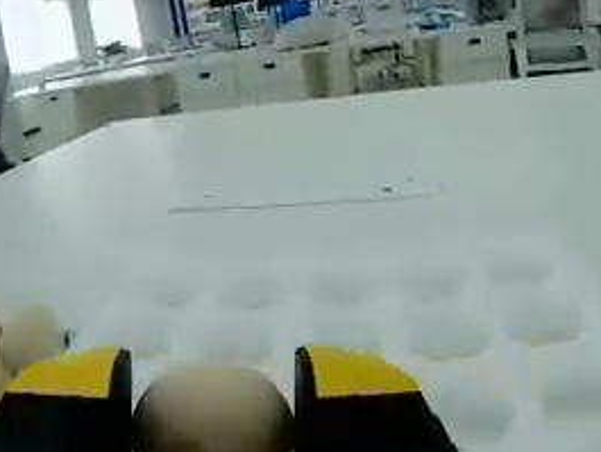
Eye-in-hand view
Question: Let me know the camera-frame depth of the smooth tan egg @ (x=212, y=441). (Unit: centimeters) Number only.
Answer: 9.3

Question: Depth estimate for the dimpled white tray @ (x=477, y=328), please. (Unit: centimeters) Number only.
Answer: 22.9

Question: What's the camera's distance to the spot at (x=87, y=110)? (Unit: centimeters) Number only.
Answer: 299.1

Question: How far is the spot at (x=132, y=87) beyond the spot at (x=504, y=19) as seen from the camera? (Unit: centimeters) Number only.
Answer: 63.8

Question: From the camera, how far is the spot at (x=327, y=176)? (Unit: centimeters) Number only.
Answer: 55.5

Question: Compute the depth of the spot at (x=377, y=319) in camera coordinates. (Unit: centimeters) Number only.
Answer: 25.3

